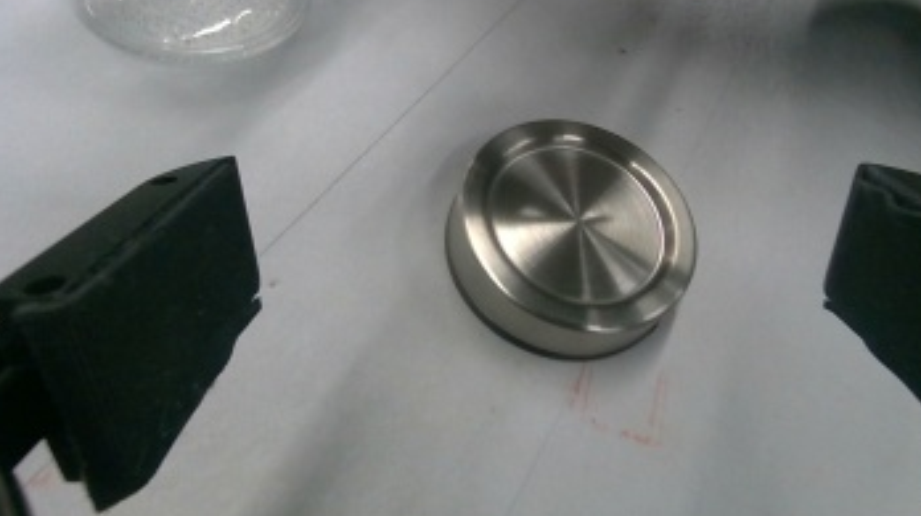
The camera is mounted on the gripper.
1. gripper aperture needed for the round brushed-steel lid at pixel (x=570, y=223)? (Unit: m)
0.07 meters.
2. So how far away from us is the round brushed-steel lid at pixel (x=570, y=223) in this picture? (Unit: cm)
17 centimeters.
